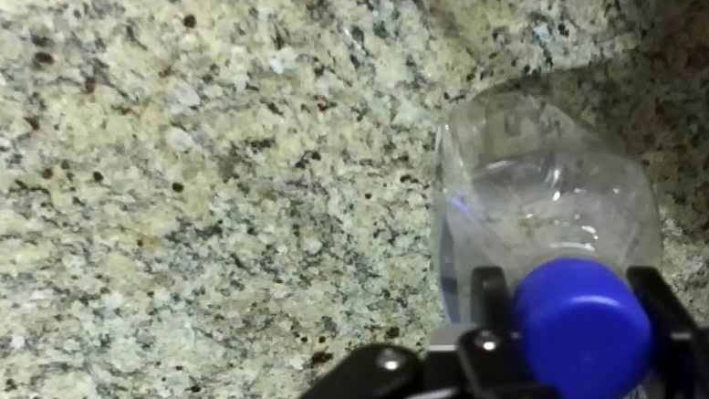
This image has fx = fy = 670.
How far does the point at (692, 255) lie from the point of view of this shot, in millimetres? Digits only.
373
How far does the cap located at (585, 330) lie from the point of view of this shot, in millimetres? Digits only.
134
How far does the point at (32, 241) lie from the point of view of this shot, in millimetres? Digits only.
329
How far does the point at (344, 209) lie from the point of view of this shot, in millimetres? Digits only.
339
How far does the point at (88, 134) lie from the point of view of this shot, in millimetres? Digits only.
313
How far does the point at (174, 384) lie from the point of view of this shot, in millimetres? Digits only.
367
